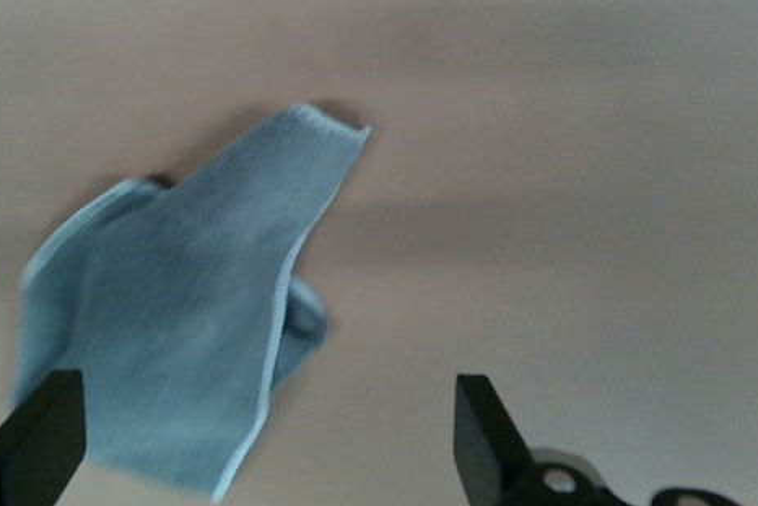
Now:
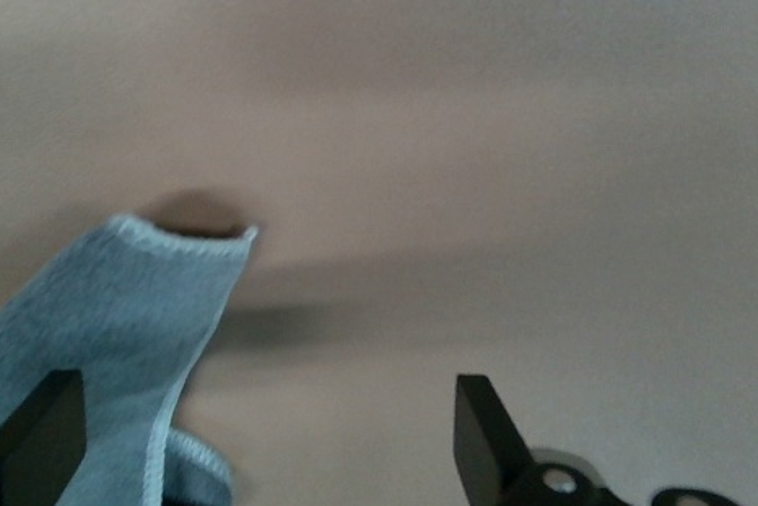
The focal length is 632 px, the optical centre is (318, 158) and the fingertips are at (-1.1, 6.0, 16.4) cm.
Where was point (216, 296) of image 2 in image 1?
[342, 169]
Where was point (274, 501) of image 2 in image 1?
[351, 346]
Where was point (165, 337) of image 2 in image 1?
[310, 192]
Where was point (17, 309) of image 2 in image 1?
[225, 161]
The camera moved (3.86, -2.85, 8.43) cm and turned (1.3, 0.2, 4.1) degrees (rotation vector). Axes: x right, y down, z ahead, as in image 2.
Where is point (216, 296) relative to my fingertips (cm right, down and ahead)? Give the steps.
Match in image 1: (342, 169)
Lens distortion: small
Corrected for the turn = (342, 169) rotated by (-1.3, -0.2, -4.1) degrees = (341, 182)
Disparity in x = 341 - 216 = 125 px
Pixels from centre = 341 - 318 = 23 px
Depth = (focal length × move right - pixels from centre × move ahead) / disparity = (632 × 3.86 - 23 × 8.43) / 125 = (2439.52 - 193.89) / 125 = 2245.63 / 125 = 18.0 cm
Right of the camera = (x - centre x) × depth / focal length = (216 - 318) × 18.0 / 632 = -2.9 cm
Down from the camera = (y - centre y) × depth / focal length = (296 - 158) × 18.0 / 632 = 3.9 cm
From the fingertips = (right, down, depth) - fingertips = (-2.9, 3.9, 18.0) - (-1.1, 6.0, 16.4) = (-1.8, -2.1, 1.6) cm
Would closing now pinch that exact spot? no
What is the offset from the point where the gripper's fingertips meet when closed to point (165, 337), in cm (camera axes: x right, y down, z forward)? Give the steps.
Match in image 1: (310, 192)
Lens distortion: small
Corrected for the turn = (310, 192) rotated by (-1.3, -0.2, -4.1) degrees = (311, 207)
Disparity in x = 311 - 165 = 146 px
Pixels from centre = 311 - 318 = -7 px
Depth = (focal length × move right - pixels from centre × move ahead) / disparity = (632 × 3.86 - (-7) × 8.43) / 146 = (2439.52 - (-59.01)) / 146 = 2498.53 / 146 = 17.1 cm
Right of the camera = (x - centre x) × depth / focal length = (165 - 318) × 17.1 / 632 = -4.1 cm
Down from the camera = (y - centre y) × depth / focal length = (337 - 158) × 17.1 / 632 = 4.8 cm
From the fingertips = (right, down, depth) - fingertips = (-4.1, 4.8, 17.1) - (-1.1, 6.0, 16.4) = (-3.0, -1.2, 0.7) cm
Would closing now pinch that exact spot? maybe
